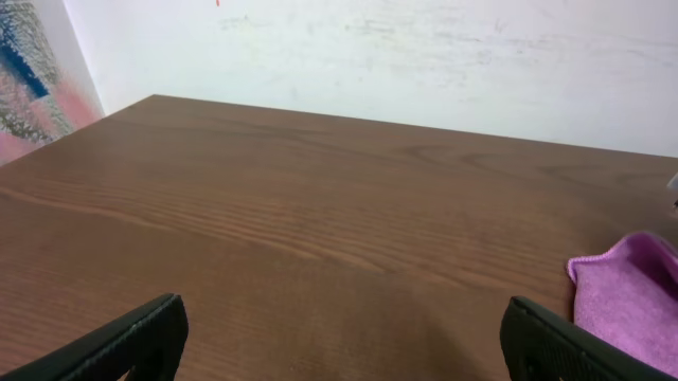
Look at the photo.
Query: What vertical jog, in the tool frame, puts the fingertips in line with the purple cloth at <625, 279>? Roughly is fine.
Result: Move the gripper 0.14 m down.
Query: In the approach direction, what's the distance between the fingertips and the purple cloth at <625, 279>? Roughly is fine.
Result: About 0.18 m.
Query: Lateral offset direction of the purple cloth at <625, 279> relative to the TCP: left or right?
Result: Right, I think.
